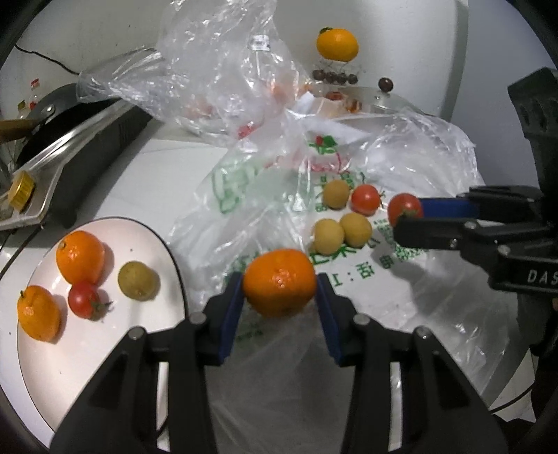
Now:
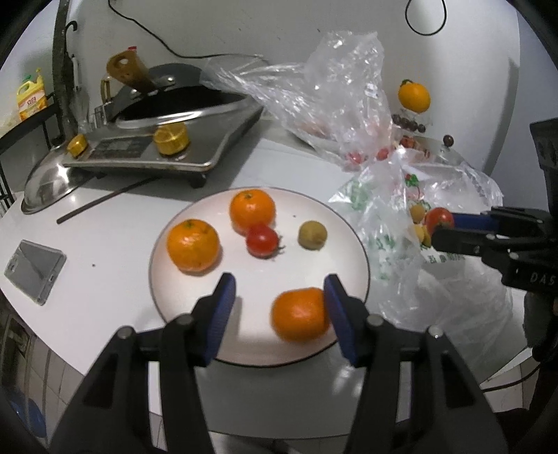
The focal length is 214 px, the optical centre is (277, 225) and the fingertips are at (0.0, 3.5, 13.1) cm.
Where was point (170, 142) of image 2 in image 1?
[16, 198]
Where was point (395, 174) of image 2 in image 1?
[293, 142]
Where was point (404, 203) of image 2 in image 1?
[306, 185]
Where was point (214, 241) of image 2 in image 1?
[46, 308]
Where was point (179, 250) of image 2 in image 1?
[23, 325]
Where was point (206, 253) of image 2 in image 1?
[38, 325]
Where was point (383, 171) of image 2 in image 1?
[272, 141]
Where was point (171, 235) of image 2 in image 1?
[18, 309]
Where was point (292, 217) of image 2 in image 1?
[129, 252]
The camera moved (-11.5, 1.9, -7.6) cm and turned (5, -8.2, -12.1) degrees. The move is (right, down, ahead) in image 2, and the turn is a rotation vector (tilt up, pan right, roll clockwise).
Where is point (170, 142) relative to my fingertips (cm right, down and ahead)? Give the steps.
In image 1: (16, 198)
Lens distortion: too large to triangulate
Depth by eye ~ 19.1 cm
Right of the camera ~ -11.2 cm
Down from the camera ~ -8.7 cm
Offset = (right, down, depth) - fingertips = (-11.2, -8.7, 19.1) - (0.0, 3.5, 13.1) = (-11.2, -12.2, 6.0) cm
Between the fingers? no
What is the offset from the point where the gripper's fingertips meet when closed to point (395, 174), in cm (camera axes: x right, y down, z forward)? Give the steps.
In image 1: (293, 142)
Lens distortion: too large to triangulate
Depth by eye ~ 26.0 cm
Right of the camera ~ 16.5 cm
Down from the camera ~ -7.1 cm
Offset = (right, down, depth) - fingertips = (16.5, -7.1, 26.0) - (0.0, 3.5, 13.1) = (16.5, -10.6, 12.9) cm
Between the fingers? no
